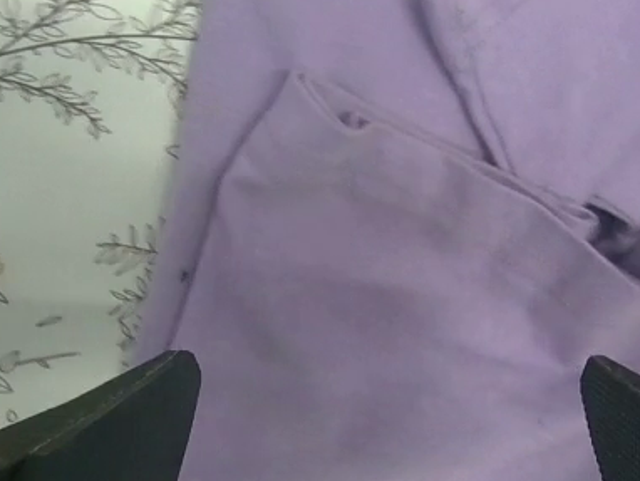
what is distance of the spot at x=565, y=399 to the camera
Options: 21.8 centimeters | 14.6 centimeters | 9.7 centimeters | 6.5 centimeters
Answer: 21.8 centimeters
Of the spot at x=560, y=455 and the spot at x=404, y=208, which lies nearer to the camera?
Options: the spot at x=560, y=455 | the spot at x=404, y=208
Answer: the spot at x=404, y=208
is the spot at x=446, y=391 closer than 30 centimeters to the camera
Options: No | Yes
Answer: Yes
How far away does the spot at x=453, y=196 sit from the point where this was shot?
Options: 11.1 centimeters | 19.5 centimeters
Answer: 19.5 centimeters
